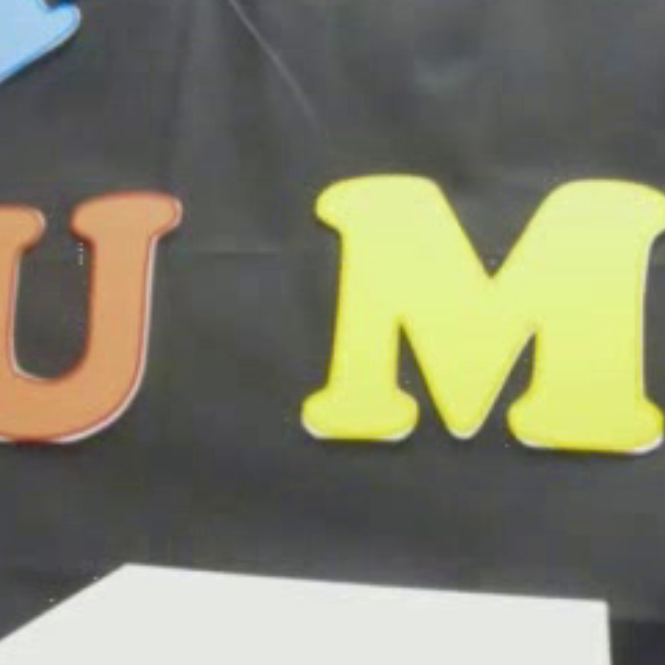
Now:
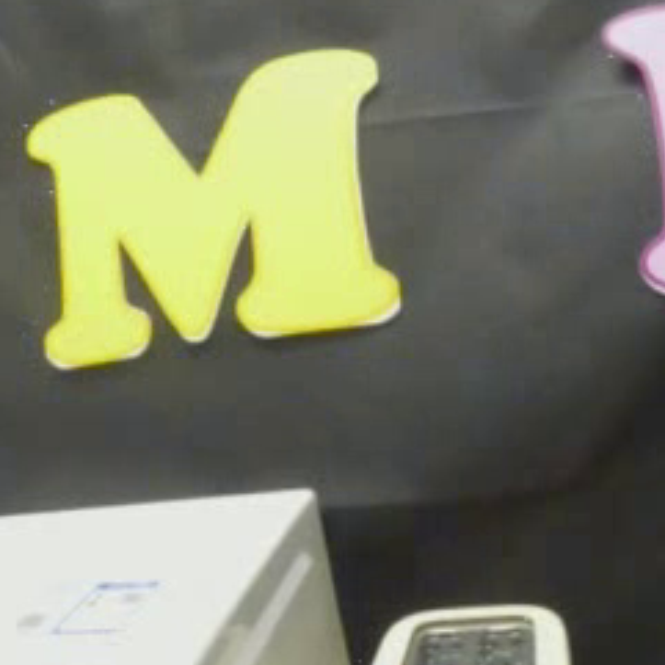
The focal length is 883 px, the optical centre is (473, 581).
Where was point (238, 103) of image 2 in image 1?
[538, 216]
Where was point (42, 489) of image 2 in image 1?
[263, 549]
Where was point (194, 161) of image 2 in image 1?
[487, 262]
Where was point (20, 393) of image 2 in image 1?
[253, 448]
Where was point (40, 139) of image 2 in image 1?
[330, 202]
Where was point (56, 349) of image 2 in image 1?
[314, 415]
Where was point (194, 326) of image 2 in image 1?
[463, 423]
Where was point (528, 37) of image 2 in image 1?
out of view
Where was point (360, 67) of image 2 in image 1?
[657, 206]
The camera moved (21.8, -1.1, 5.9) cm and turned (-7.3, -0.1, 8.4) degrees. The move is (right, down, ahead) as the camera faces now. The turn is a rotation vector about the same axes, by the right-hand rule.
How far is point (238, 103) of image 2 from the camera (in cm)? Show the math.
Same point in image 1: (538, 216)
Lens distortion: too large to triangulate
Estimated depth ≈ 68.8 cm
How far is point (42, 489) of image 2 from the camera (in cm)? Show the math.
Same point in image 1: (263, 549)
Lens distortion: too large to triangulate
Estimated depth ≈ 84.0 cm
